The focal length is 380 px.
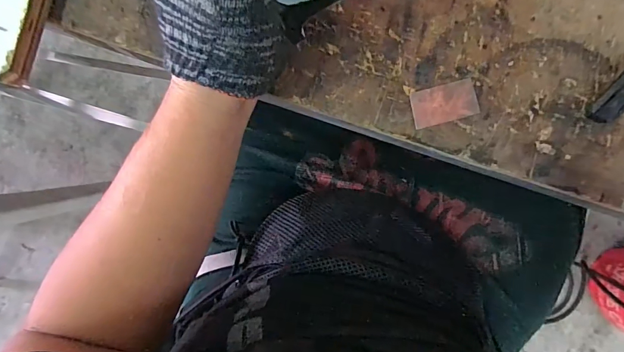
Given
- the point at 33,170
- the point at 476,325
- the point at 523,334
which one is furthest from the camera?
the point at 33,170

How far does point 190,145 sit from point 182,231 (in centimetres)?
6.2

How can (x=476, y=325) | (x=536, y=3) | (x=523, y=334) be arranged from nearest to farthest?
(x=536, y=3) < (x=476, y=325) < (x=523, y=334)

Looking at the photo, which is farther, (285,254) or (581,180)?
(285,254)

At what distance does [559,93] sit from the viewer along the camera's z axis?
26.5 centimetres

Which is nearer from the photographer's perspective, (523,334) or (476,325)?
(476,325)

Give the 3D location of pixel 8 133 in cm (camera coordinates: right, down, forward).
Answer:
(-84.1, -11.6, 108.3)

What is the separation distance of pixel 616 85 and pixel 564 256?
309 mm

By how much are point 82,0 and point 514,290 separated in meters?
0.504

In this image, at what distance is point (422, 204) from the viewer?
0.460 meters

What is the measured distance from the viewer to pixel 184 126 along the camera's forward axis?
22.7cm

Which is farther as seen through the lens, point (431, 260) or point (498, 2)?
point (431, 260)

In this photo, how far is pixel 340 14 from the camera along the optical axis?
26.9 cm

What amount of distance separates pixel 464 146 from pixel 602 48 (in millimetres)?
115

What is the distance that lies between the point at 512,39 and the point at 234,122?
0.652 ft

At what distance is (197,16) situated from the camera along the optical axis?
186 mm

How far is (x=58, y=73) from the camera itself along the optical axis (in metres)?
1.066

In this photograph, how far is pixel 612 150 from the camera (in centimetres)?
26.5

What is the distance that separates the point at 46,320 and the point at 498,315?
432 millimetres

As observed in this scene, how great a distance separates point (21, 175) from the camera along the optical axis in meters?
1.097

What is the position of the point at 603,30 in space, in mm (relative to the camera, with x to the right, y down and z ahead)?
(201, -100, 262)

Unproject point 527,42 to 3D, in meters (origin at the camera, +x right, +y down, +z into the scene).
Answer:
(0.149, -0.092, 0.265)

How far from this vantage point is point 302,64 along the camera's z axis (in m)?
0.272
